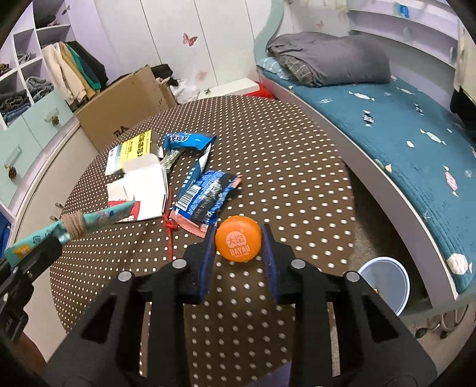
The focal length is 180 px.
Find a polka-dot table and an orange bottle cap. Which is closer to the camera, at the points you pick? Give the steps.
Polka-dot table: pixel (297, 166), depth ~ 21.0 cm
Orange bottle cap: pixel (238, 242), depth ~ 10.8 cm
Comparison: 10.8 < 21.0
Answer: orange bottle cap
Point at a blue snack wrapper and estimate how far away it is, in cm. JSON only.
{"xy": [205, 196], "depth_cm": 18.6}
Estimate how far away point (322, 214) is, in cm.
16.1
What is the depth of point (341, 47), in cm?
85.0
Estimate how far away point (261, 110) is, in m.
0.319
